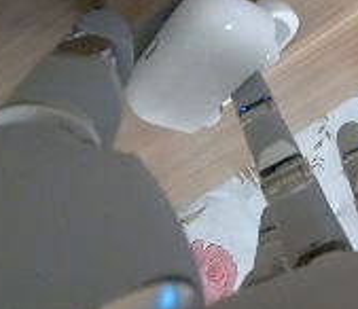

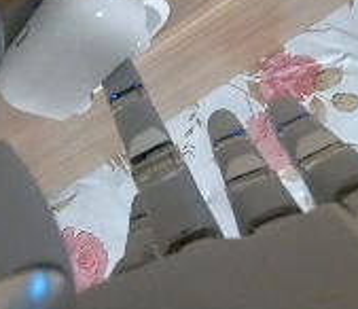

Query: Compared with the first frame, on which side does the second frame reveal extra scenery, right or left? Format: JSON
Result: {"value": "right"}
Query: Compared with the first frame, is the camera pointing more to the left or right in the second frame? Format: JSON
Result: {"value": "right"}
